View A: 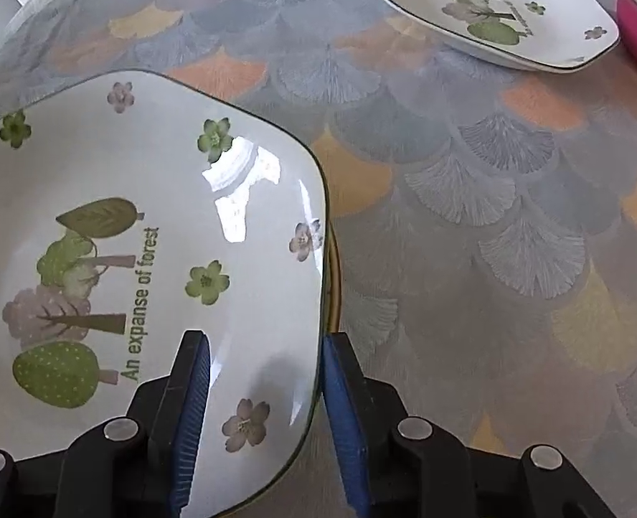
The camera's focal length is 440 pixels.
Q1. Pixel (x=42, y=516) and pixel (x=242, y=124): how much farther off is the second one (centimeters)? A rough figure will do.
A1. 9

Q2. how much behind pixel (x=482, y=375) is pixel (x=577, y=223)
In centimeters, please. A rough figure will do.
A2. 3

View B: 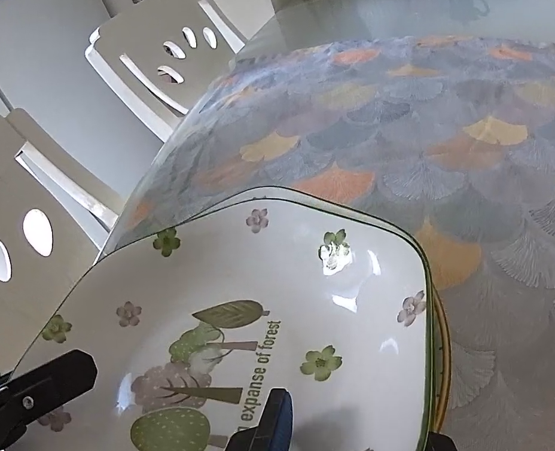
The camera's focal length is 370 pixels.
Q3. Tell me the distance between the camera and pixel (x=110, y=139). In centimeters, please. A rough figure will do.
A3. 96

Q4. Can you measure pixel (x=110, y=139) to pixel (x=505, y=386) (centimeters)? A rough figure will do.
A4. 107

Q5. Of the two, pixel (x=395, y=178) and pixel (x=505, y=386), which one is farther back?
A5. pixel (x=395, y=178)

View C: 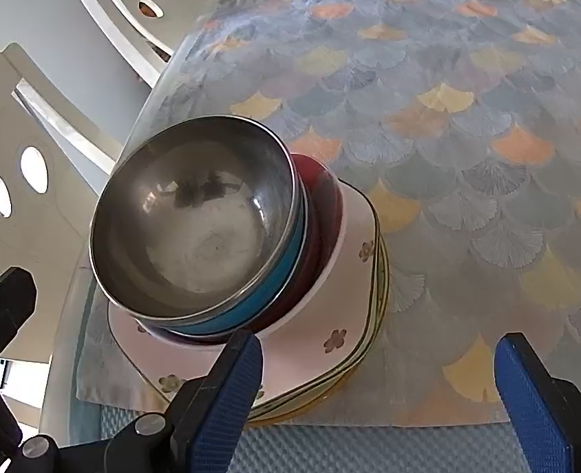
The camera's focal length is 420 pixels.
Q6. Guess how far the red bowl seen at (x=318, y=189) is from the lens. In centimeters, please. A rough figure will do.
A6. 23

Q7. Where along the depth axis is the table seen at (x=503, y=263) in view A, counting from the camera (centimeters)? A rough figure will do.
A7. 18

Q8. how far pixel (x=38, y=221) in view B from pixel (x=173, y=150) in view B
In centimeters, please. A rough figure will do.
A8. 18

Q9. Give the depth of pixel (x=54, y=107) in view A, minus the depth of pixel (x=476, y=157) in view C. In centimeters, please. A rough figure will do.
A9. -18

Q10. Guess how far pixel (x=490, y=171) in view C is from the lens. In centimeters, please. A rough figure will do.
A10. 33

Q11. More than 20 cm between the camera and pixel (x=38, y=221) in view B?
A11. Yep.

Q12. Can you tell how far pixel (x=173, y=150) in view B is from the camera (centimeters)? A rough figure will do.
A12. 39

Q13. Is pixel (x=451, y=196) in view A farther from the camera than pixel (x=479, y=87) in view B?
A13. Nope.

